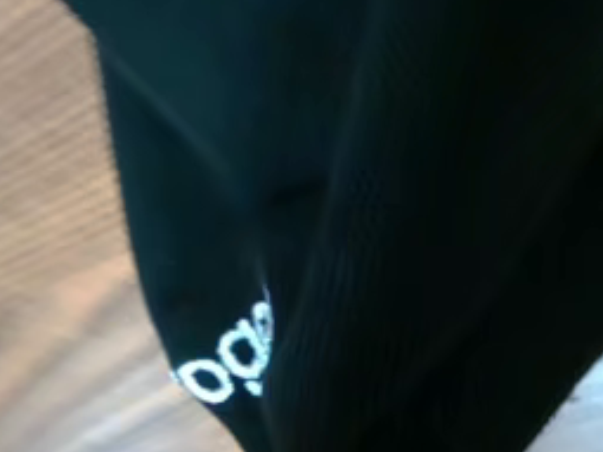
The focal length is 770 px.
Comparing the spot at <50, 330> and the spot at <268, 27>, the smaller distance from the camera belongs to the spot at <268, 27>.
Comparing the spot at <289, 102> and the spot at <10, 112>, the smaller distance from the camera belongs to the spot at <289, 102>.
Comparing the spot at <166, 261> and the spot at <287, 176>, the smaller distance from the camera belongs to the spot at <287, 176>.
